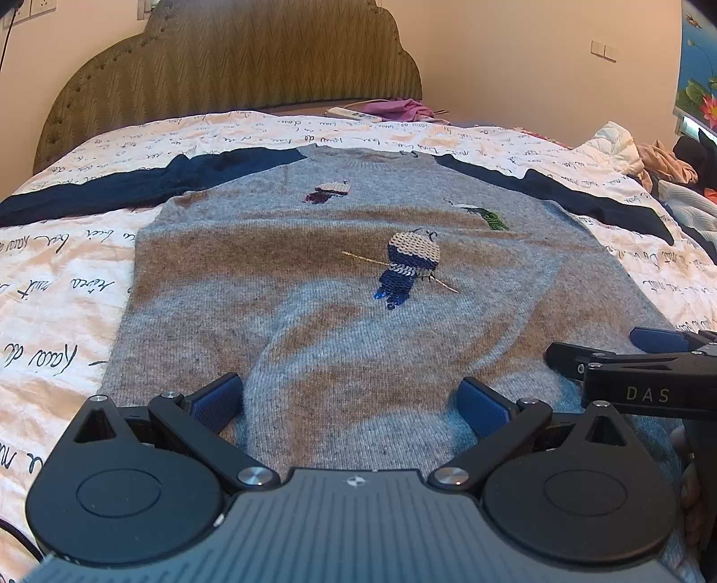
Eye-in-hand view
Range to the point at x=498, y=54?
149.8 cm
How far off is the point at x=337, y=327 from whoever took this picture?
16.8 cm
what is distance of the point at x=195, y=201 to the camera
27.2 cm
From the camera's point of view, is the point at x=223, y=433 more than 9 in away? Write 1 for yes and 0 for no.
0
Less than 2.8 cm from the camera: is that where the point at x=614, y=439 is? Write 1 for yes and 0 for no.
0
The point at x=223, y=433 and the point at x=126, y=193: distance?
30.8 cm
